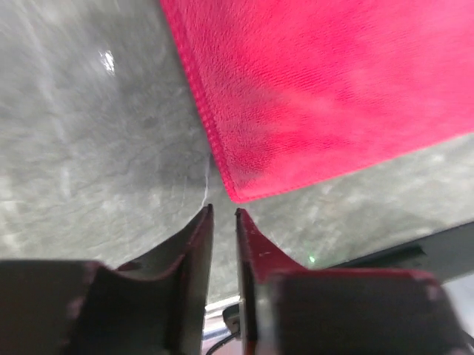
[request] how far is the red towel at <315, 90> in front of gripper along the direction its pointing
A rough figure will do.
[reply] About 0.04 m along the axis.
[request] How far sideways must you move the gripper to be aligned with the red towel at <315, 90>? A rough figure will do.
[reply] It comes to 0.04 m to the right.
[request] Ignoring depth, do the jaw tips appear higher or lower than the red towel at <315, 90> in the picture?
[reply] The jaw tips are lower in the picture.
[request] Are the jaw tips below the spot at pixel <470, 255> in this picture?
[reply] No.
